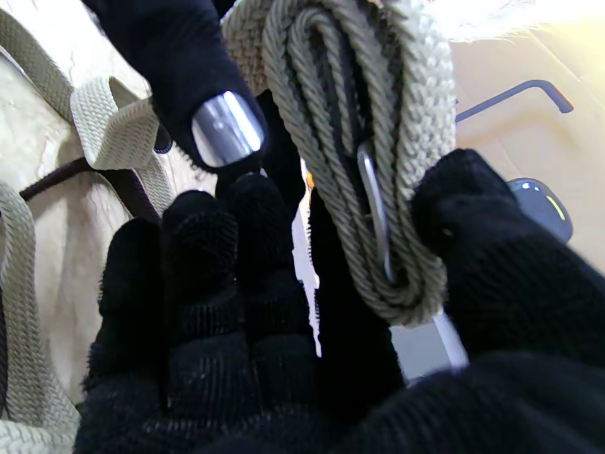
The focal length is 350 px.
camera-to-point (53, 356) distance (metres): 0.220
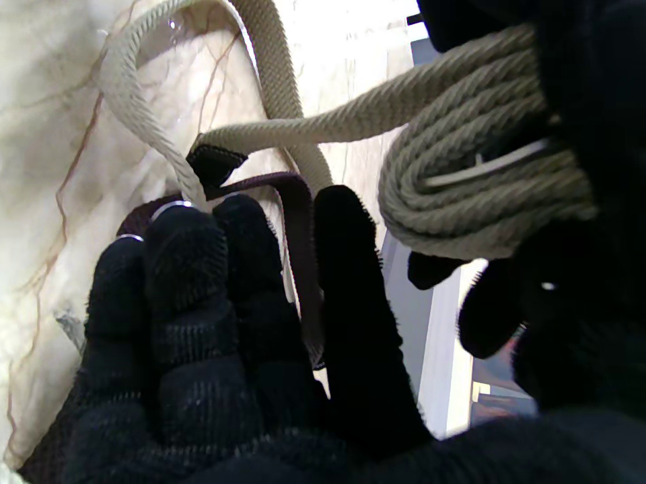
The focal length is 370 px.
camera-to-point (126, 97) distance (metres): 0.146
